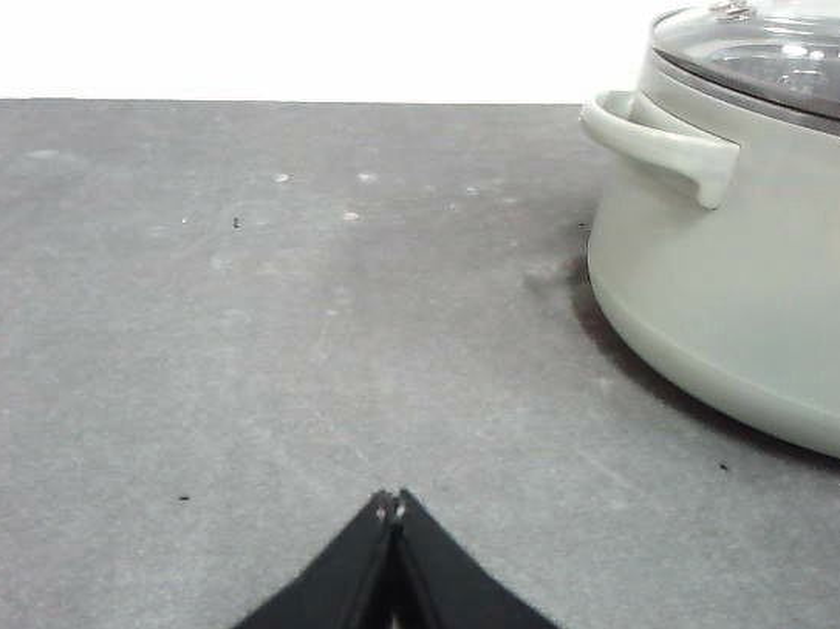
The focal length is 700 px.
Q1. What lateral correction lines the TCP up with the lid at <802, 54>, in m? Answer in JSON. Use signs: + is right.
A1. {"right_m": 0.206}

Q2. Break down the path from the hand to the pot at <732, 248> into its three gripper-frame parts. In m, please. Answer in JSON. Count right and up and forward as positive.
A2. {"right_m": 0.127, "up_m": 0.023, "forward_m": 0.148}

Q3. How far away along the pointing direction is the lid at <802, 54> from the gripper fingertips, in m? Answer in JSON.
A3. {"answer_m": 0.273}

Q4. From the gripper's perspective, how far above or below its aim is the lid at <802, 54>, in m? Answer in JSON. Count up as positive.
A4. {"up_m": 0.097}

